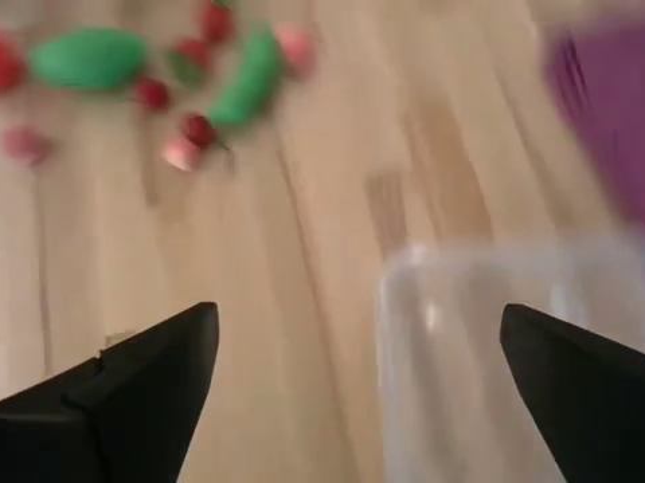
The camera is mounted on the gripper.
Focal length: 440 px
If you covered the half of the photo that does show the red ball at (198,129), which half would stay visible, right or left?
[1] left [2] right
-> [2]
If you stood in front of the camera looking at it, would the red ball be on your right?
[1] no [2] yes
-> [2]
